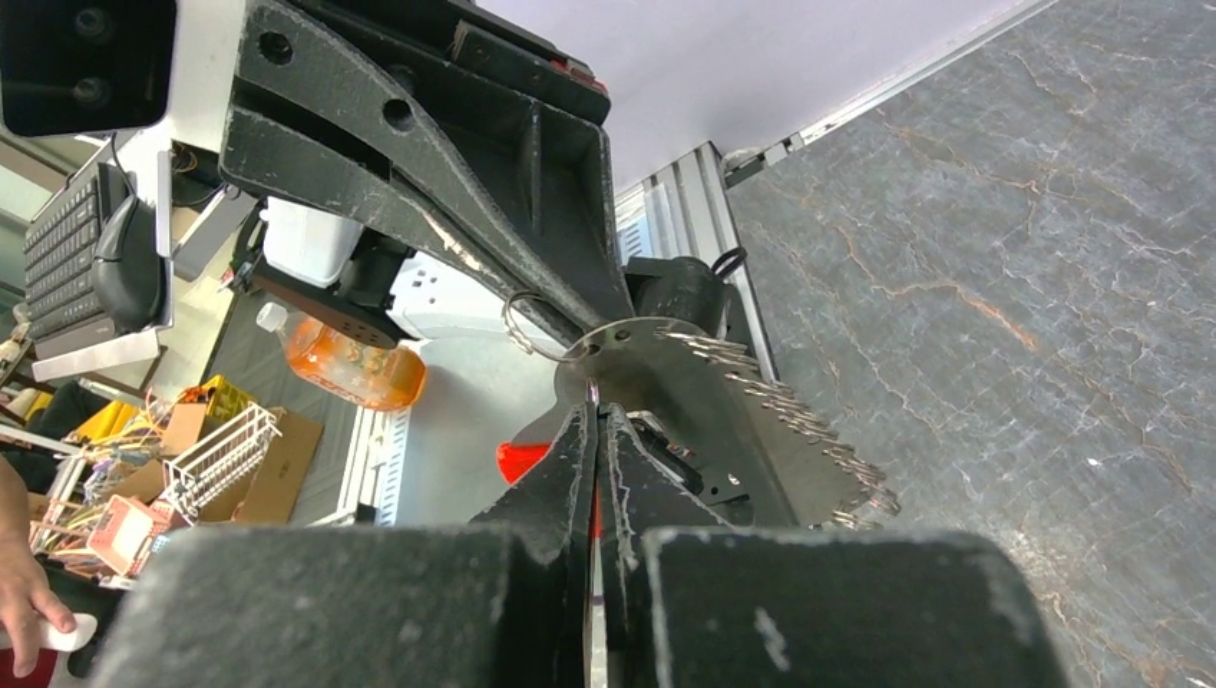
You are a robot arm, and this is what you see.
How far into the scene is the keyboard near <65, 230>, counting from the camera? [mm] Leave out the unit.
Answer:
557
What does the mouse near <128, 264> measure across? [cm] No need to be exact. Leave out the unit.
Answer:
5
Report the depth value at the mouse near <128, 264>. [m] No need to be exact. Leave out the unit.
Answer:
0.44
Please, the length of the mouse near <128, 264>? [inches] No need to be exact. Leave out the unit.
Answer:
4
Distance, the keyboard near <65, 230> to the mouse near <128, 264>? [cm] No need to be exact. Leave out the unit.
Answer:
19
